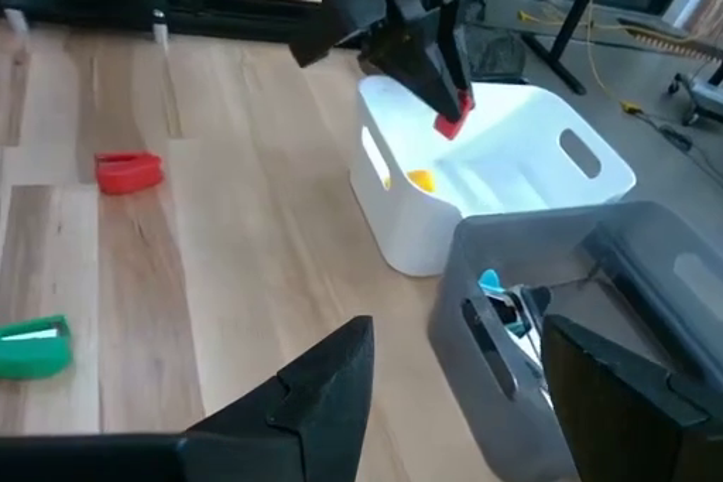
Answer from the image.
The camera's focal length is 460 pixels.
Q: Would you say the white bin at 504,170 is left or right of the gripper?
A: right
Q: How far is it, along the gripper's heading, from the fingertips to the white bin at 504,170? No need to be exact. Spell it out.
A: fourteen inches
Q: can u tell if the grey bin at 640,281 is left or right of gripper
A: right
Q: How far should I advance the hand so its fingertips are level with the grey bin at 640,281? No need to be exact. Spell it out.
A: nine inches
